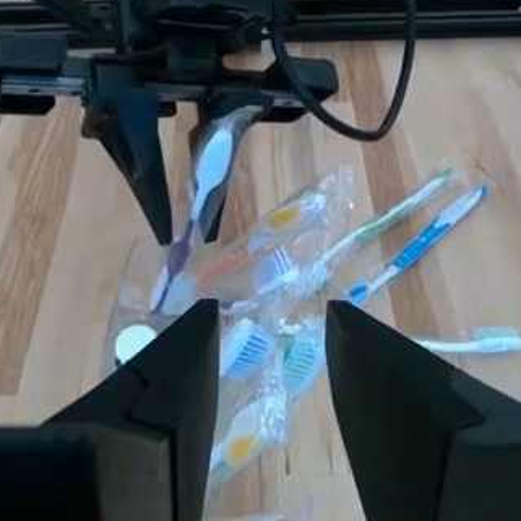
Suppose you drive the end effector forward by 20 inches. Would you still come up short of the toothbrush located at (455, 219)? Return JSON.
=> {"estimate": false}
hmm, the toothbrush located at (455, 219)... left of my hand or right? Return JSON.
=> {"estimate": "right"}
